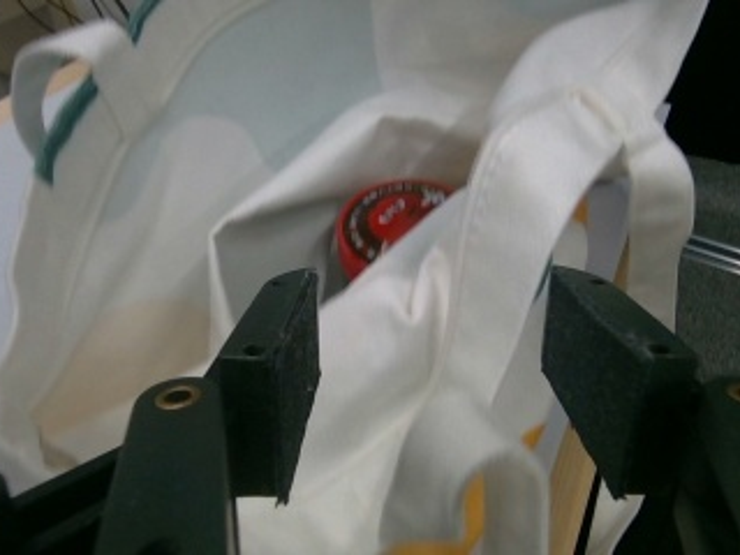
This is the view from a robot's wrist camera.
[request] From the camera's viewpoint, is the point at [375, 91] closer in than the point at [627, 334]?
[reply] Nope.
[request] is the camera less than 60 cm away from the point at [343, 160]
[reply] Yep.
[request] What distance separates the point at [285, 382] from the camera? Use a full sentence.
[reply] By my estimate, the point at [285, 382] is 7.7 cm from the camera.
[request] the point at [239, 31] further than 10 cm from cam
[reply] Yep.
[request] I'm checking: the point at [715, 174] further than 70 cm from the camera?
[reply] Yep.
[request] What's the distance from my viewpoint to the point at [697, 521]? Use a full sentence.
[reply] Measured from the camera, the point at [697, 521] is 6.2 cm away.
